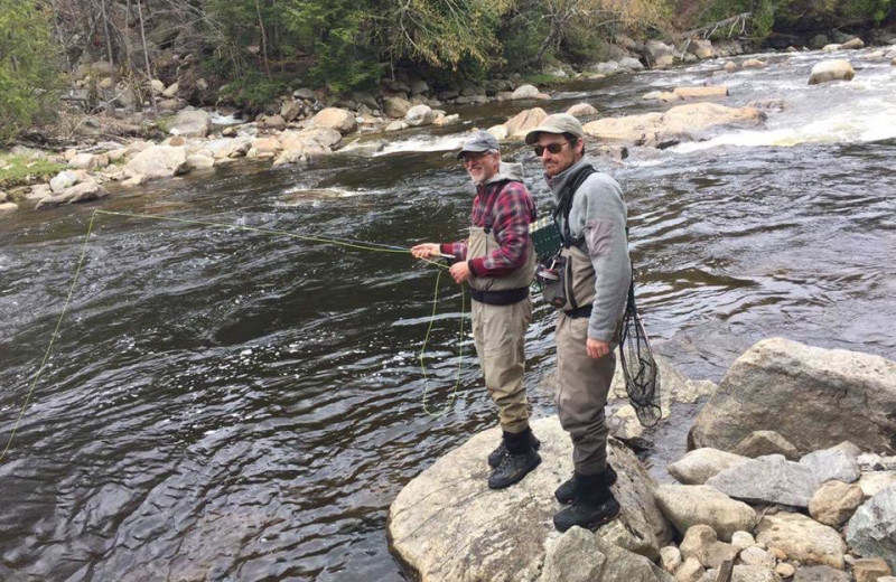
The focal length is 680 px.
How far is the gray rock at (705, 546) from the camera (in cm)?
354.5
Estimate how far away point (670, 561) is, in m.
3.602
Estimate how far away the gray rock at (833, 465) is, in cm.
390.4
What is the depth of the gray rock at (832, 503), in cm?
354.9
